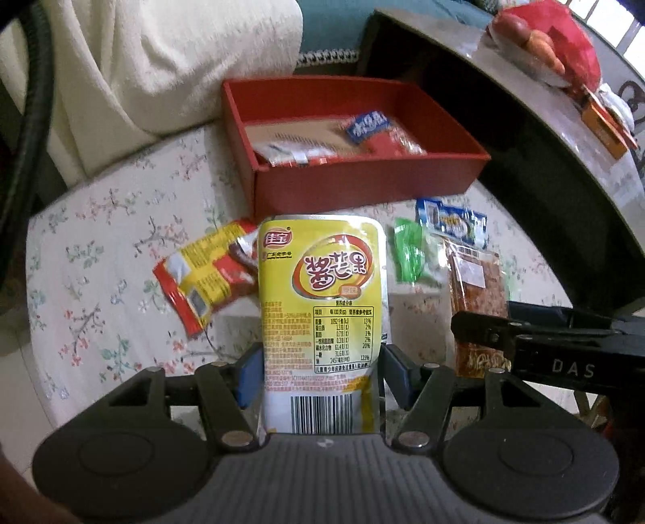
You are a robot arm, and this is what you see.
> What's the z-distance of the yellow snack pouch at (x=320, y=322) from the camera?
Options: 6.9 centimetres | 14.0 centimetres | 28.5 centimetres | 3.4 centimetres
14.0 centimetres
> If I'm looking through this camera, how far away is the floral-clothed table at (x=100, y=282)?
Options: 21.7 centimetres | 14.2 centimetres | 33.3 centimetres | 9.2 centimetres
21.7 centimetres
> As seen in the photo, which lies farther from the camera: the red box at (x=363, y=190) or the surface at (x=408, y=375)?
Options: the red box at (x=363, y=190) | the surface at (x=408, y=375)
the red box at (x=363, y=190)
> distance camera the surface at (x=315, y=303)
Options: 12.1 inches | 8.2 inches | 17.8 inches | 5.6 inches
5.6 inches
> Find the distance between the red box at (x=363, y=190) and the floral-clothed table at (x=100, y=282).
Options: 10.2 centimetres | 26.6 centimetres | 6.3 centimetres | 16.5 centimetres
26.6 centimetres
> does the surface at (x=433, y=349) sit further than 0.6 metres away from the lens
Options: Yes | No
No
